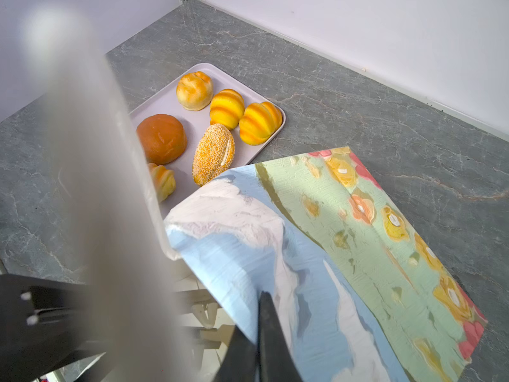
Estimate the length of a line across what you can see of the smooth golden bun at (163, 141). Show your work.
True span ≈ 8.7 cm
Opposite edges: (154, 115), (171, 161)
Apparent span = sqrt((171 - 154)^2 + (161 - 115)^2) = 49 px
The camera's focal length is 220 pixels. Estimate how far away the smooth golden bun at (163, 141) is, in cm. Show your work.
Distance from the camera = focal length * true span / apparent span = 220 * 8.7 / 49 = 39.1 cm
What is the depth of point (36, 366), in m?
0.107
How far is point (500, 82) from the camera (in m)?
0.377
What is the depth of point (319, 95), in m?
0.467
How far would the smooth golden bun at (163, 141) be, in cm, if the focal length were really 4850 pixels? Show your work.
Distance from the camera = focal length * true span / apparent span = 4850 * 8.7 / 49 = 861.1 cm
